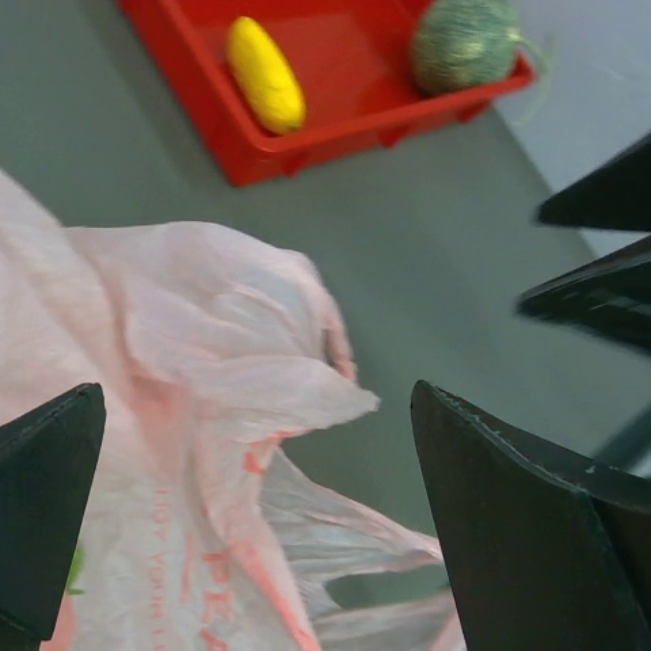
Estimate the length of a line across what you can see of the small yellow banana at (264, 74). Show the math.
Actual span: about 5.2 cm
Edge pixels: (240, 87), (288, 63)
Span in the image = sqrt((288 - 240)^2 + (87 - 63)^2) = 54 px
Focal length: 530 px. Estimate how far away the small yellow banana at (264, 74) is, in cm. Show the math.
Distance from the camera = focal length * actual span / span in the image = 530 * 5.2 / 54 = 51.0 cm
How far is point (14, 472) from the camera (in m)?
0.095
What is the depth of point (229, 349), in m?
0.259
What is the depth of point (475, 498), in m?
0.103
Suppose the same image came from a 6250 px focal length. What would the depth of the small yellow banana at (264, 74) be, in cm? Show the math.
Distance from the camera = focal length * actual span / span in the image = 6250 * 5.2 / 54 = 601.9 cm
